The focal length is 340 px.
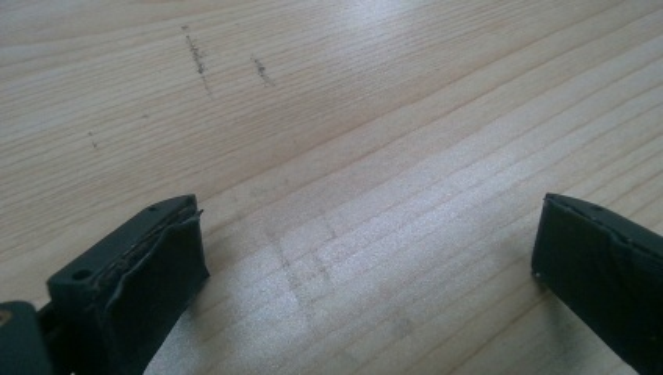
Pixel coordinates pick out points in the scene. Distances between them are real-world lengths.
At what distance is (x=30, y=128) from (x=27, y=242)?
45 millimetres

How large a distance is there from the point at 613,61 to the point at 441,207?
0.099 m

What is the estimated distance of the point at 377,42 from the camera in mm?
138

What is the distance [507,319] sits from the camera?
92mm

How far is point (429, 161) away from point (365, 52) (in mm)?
54

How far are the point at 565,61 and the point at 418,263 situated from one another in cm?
10.5

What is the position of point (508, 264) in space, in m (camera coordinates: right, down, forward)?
(0.052, 0.022, 0.098)

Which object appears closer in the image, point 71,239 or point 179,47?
point 71,239

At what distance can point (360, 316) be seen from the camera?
9.3 centimetres

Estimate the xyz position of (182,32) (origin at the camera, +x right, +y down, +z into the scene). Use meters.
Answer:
(-0.063, -0.066, 0.142)

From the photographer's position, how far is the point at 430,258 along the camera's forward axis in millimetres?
100

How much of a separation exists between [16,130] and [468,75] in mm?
167

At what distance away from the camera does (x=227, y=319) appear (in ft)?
0.304

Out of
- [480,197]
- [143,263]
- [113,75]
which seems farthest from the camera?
[113,75]

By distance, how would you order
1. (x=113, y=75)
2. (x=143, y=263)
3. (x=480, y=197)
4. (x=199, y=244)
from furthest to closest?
(x=113, y=75) > (x=480, y=197) > (x=199, y=244) > (x=143, y=263)

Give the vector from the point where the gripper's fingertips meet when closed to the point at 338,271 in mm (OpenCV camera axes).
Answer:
(-8, 17, -15)

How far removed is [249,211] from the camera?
10.6 centimetres

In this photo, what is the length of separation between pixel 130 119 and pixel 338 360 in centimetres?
10.8

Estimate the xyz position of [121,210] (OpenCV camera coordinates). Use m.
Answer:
(-0.067, 0.007, 0.107)

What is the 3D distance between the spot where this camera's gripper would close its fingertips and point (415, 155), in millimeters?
26

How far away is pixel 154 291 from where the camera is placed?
67 mm

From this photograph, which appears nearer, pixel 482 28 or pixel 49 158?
pixel 49 158

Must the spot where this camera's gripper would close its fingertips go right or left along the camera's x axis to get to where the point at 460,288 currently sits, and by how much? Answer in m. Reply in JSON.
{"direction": "right", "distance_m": 0.027}

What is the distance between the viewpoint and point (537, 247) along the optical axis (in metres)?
0.092

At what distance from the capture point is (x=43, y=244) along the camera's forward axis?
10.3cm

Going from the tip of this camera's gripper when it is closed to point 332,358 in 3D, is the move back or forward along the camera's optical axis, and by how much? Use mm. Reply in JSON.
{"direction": "back", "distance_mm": 25}
